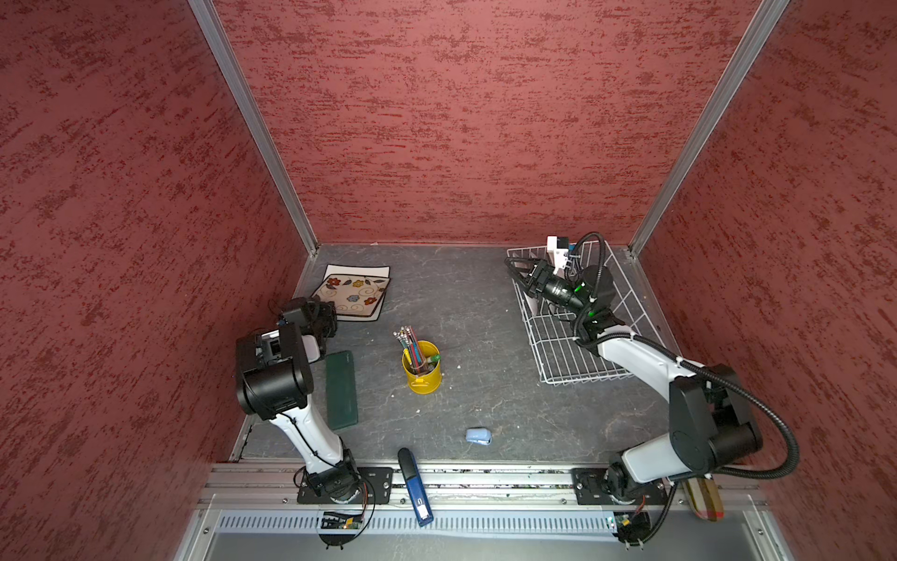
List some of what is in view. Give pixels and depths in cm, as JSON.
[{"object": "coloured pencils bundle", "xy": [418, 362], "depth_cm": 84.2}, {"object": "yellow pencil cup", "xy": [426, 383], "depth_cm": 82.7}]
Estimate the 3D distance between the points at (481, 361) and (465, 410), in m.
0.146
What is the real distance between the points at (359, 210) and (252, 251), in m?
0.366
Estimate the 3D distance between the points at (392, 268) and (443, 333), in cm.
31.1
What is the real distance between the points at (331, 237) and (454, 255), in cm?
46.5
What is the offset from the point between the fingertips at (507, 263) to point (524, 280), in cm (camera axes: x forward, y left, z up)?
-7.7, -2.6, -3.7
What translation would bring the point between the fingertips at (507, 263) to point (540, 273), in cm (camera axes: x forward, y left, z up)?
-7.6, -6.0, -2.4
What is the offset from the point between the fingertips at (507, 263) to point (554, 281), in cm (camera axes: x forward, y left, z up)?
-5.6, -9.4, -3.9
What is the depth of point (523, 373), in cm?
93.6
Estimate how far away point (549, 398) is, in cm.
89.1
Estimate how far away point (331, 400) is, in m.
0.857
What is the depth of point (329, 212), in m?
1.173
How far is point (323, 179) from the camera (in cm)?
107.3
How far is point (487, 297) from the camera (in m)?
1.109
